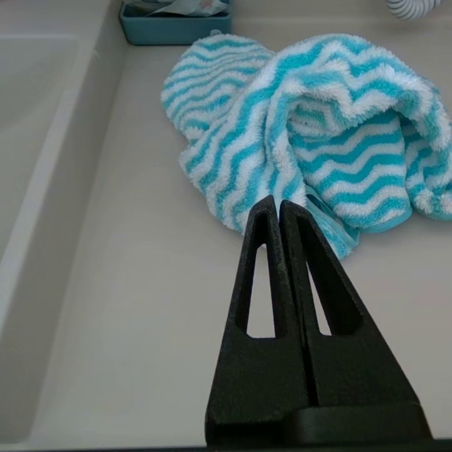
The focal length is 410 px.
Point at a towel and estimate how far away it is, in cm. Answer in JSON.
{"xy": [316, 126], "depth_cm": 27.4}
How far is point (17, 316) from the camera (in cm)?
23.8
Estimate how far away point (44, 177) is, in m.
0.278
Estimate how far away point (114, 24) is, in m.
0.385
